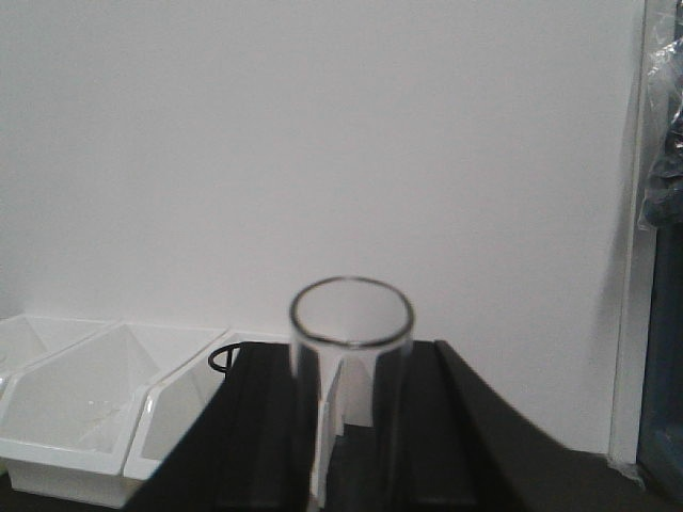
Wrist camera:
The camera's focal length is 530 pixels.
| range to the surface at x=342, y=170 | 24.9 inches |
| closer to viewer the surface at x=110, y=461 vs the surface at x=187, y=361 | The surface at x=110, y=461 |
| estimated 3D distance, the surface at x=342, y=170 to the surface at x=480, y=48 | 8.0 inches |
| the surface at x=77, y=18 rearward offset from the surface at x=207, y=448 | 23.4 inches |
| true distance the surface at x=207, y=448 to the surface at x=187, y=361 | 21.4 inches |
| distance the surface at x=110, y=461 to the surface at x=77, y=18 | 21.0 inches |
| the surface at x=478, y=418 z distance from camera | 3.3 inches |
